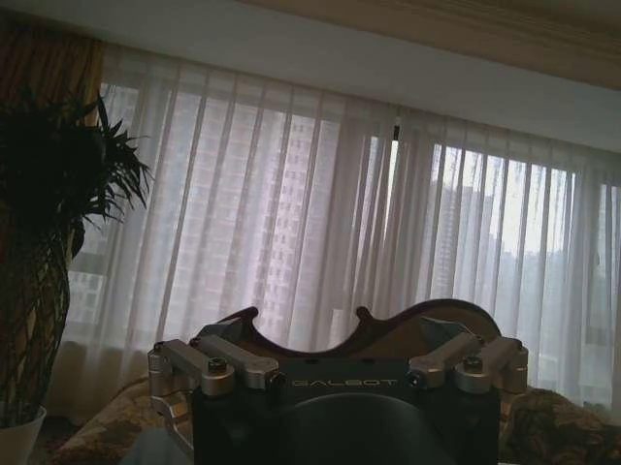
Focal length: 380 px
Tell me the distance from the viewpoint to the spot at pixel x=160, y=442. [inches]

~22.5 in.

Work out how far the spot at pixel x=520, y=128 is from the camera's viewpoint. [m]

~2.544 m.

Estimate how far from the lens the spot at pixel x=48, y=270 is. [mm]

~1710 mm.

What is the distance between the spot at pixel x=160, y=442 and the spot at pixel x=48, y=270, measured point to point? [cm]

~150.3 cm.

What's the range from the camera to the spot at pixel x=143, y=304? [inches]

~92.2 in.

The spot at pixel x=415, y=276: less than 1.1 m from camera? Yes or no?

No.

